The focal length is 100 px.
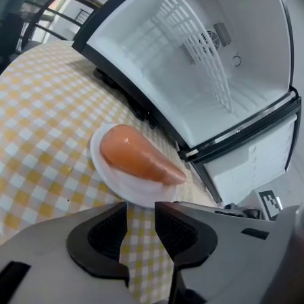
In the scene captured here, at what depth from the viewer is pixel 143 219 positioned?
0.118 metres

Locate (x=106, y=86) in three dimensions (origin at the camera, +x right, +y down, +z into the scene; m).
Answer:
(-0.097, -0.147, 0.191)

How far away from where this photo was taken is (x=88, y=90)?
0.142m

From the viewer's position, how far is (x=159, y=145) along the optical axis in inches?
10.18

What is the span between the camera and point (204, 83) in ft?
1.144

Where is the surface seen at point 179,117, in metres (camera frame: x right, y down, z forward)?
(0.106, -0.129, 0.378)

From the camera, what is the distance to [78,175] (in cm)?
8.3

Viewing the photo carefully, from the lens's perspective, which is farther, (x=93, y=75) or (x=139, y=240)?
(x=93, y=75)

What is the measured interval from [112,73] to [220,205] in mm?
665

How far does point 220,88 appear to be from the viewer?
0.251 m

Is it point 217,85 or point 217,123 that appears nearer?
point 217,85

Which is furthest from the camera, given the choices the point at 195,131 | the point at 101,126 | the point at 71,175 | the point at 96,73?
the point at 195,131

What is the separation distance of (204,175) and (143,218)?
28.0 cm

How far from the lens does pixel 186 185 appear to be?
0.939ft

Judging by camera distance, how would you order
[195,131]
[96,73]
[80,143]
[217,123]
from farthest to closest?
[195,131]
[217,123]
[96,73]
[80,143]

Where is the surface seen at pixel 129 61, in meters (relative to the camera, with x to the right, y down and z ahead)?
(-0.053, -0.240, 0.212)

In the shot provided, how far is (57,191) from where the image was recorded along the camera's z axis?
6.1 cm

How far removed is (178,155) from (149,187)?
0.717 ft

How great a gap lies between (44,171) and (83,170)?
0.120 ft

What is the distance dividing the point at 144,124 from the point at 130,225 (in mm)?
210

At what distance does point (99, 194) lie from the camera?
9.1 centimetres

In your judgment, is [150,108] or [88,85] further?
[150,108]

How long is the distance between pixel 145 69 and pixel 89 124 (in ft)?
1.013
